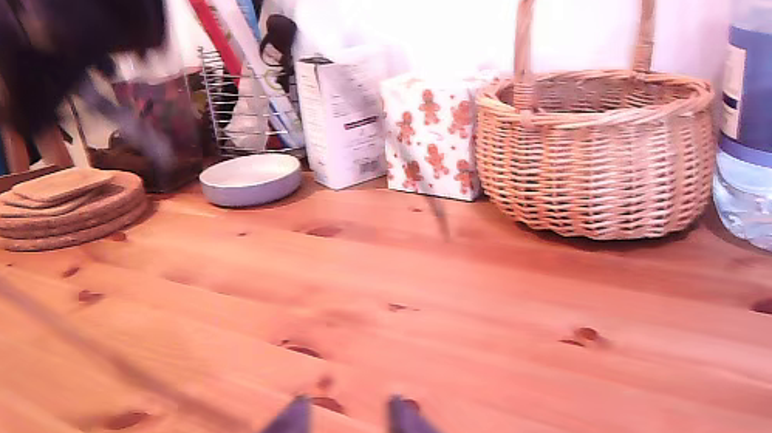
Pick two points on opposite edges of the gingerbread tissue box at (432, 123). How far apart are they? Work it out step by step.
True size ~ 12.7 cm
Opposite edges: (422, 192), (439, 79)
Size in pixels = sqrt((439 - 422)**2 + (192 - 79)**2) = 114 px
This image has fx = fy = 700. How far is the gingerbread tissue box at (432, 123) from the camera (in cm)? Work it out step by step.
Distance = focal length * true size / size in pixels = 700 * 12.7 / 114 = 78.0 cm
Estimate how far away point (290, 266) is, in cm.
66.7
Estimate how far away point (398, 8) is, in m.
0.818
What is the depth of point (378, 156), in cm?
86.0
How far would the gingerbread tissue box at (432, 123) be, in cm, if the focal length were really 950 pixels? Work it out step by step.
Distance = focal length * true size / size in pixels = 950 * 12.7 / 114 = 105.8 cm
